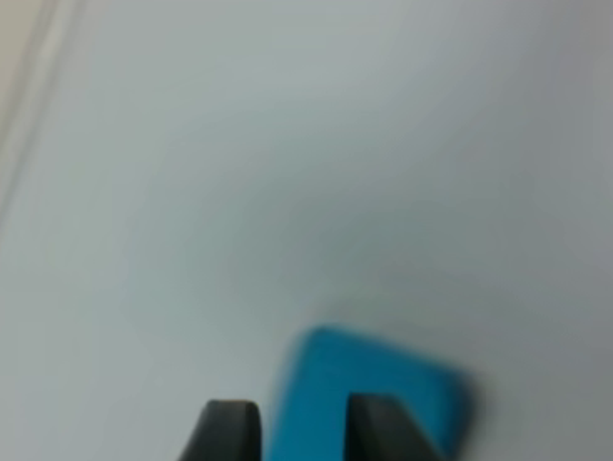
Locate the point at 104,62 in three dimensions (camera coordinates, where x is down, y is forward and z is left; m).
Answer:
(-0.064, 0.386, 0.078)

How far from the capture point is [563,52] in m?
0.263

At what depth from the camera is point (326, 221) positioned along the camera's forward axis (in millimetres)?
295

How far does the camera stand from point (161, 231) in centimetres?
33.8

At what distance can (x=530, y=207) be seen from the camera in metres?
0.256

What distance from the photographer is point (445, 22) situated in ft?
0.950

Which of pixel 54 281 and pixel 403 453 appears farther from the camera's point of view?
pixel 54 281

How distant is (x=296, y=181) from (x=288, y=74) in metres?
0.038

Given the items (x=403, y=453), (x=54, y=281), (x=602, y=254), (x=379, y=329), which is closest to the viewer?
(x=403, y=453)

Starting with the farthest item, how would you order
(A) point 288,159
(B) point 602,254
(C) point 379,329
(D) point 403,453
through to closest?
1. (A) point 288,159
2. (C) point 379,329
3. (B) point 602,254
4. (D) point 403,453

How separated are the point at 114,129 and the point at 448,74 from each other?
141 millimetres

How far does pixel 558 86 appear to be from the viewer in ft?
0.857

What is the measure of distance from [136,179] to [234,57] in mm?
56

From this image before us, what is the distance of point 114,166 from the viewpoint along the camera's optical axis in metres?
0.364

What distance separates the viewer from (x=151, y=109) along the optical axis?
1.181ft

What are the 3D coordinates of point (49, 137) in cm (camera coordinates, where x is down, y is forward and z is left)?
(-3.7, 39.4, 10.1)

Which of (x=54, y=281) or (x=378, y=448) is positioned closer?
(x=378, y=448)

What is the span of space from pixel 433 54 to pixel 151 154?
0.113 metres

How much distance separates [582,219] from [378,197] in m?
0.061

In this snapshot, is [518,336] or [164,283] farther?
[164,283]

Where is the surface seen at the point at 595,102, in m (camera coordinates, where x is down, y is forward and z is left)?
(-0.031, 0.253, -0.071)

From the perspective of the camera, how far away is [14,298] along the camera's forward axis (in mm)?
378
